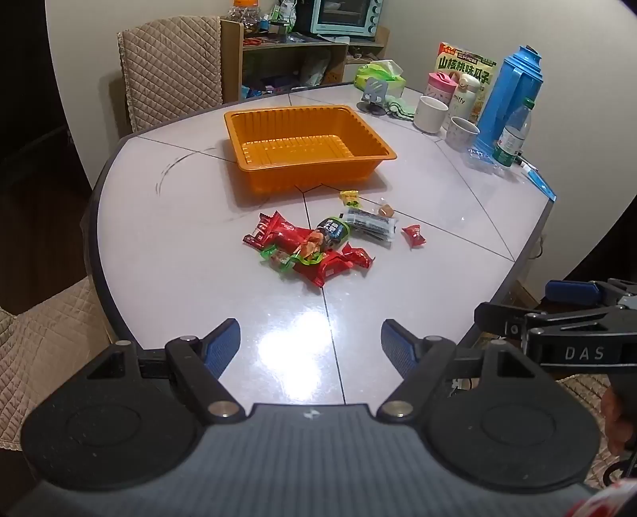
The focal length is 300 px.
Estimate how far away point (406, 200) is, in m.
0.532
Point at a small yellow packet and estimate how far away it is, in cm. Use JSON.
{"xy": [350, 196], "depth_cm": 49.5}
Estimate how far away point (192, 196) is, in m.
0.467
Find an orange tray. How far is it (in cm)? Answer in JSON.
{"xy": [299, 146], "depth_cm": 59.5}
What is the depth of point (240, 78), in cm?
106.2
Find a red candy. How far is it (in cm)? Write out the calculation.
Position in the image: (357, 255)
Opposite edges: (343, 247), (371, 263)
Apparent size = √((371 - 343)² + (263 - 247)²) = 32 px
Actual size ≈ 4.6 cm
Depth = focal length × actual size / apparent size = 300 × 4.6 / 32 = 43.1 cm
